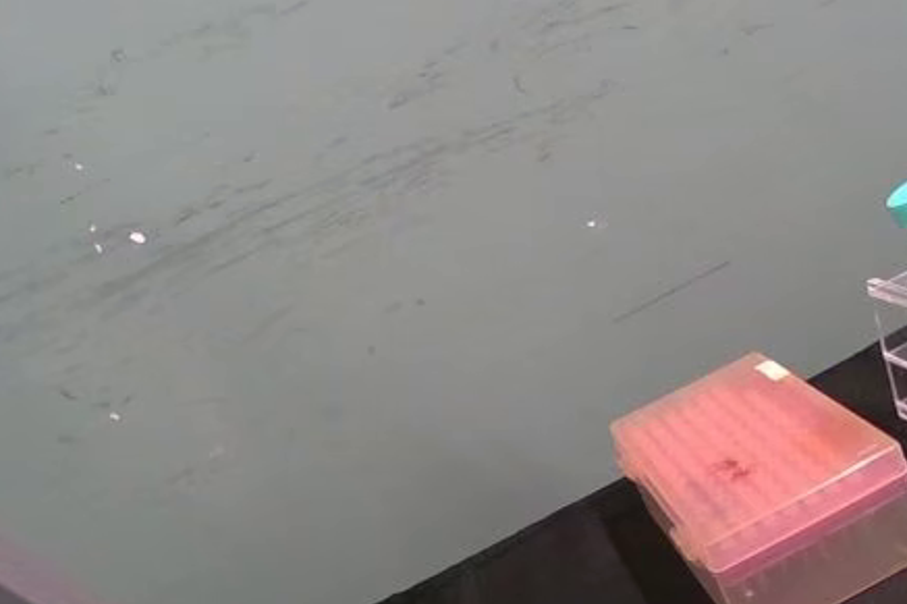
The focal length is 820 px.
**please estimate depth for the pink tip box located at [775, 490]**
about 30.2 cm

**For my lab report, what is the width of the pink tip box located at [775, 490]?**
about 8.8 cm

